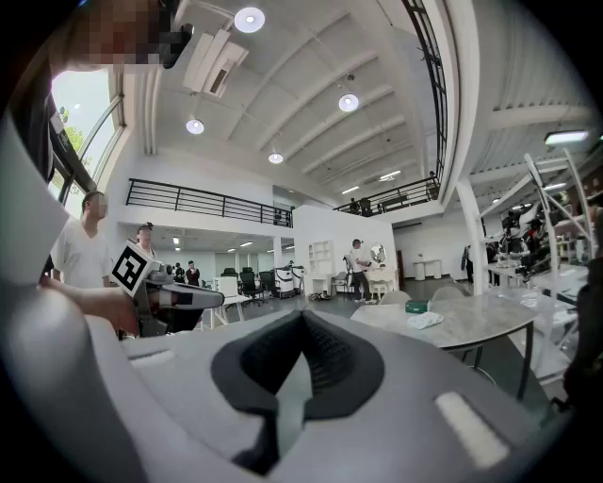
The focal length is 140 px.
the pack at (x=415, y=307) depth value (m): 0.80
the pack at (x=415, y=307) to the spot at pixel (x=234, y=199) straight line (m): 5.89
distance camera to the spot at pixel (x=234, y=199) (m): 5.10
